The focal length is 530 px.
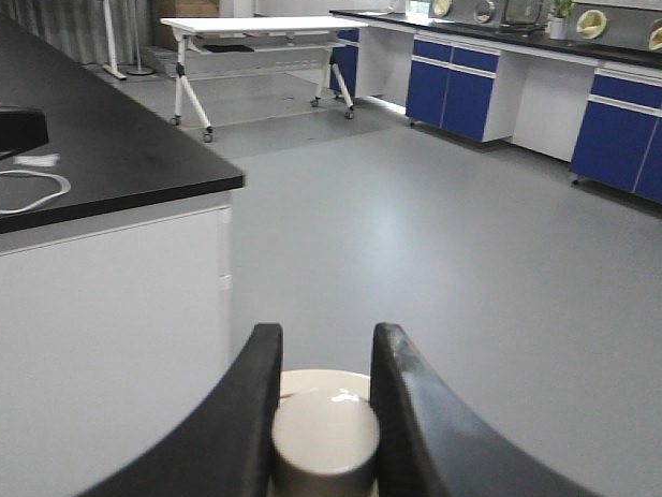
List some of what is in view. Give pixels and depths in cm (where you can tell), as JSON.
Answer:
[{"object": "black-topped bench", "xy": [103, 155], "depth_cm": 88.8}, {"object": "white wheeled table", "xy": [264, 42]}]

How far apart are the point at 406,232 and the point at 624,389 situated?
3.910 feet

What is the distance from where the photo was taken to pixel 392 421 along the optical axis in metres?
0.098

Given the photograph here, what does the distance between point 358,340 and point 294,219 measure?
35.50 inches

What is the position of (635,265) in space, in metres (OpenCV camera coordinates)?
(1.380, 0.077, 2.438)

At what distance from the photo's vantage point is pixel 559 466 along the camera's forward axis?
4.681 ft

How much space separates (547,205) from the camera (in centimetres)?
302.0

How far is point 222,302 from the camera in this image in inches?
46.36

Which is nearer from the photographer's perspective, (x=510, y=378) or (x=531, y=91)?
(x=510, y=378)

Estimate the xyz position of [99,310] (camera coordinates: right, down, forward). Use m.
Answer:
(-0.351, 0.094, 0.807)

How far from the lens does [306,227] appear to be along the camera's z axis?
100.80 inches

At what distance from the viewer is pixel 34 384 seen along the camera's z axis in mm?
989

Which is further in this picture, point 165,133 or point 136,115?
point 136,115

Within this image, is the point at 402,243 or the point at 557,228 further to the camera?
the point at 557,228

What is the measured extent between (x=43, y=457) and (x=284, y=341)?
0.846 meters

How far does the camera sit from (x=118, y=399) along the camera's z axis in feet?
3.703

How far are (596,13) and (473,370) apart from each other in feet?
8.136

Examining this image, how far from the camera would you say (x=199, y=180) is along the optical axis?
2.690 ft
